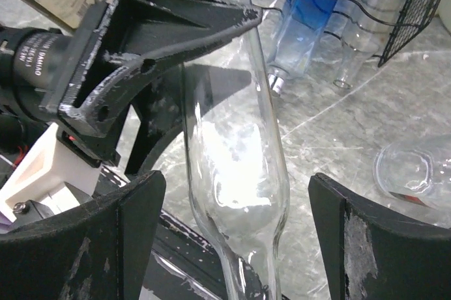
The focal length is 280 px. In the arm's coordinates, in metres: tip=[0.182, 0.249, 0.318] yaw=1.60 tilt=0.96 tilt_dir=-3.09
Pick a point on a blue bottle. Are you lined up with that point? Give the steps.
Blue bottle: pixel (308, 7)
Where the gripper would land if it went straight down: (238, 177)
Gap right in the picture ≈ 0.083 m
Gap up in the picture ≈ 0.232 m
Picture right, in the arm's axes = (cos(yaw), sin(yaw)) = (cos(1.60), sin(1.60)) = (-0.029, 1.000)
Picture up, in the arm's axes = (-sin(yaw), cos(yaw)) = (-1.000, -0.029)
Move = gap right * picture right + gap up * picture up = 0.083 * (-0.029, 1.000) + 0.232 * (-1.000, -0.029) = (-0.234, 0.076) m
Target = tip + move = (0.182, 0.249) + (-0.234, 0.076) = (-0.052, 0.325) m
Distance to move = sqrt((-0.234)^2 + 0.076^2) = 0.246 m
Lined up (within 0.02 m)? 0.246 >= 0.02, so no
